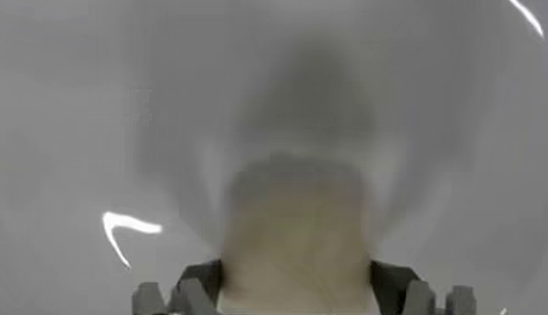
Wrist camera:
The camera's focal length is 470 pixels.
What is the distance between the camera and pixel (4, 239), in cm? That's 21.6cm.
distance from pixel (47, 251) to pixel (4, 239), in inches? Just about 0.8in.
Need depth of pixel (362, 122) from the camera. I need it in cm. It's about 24.4cm away.
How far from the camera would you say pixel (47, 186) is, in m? Somewhere near 0.225m.
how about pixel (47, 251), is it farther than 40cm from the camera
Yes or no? No
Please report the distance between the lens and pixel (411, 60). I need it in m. Looks like 0.243m.
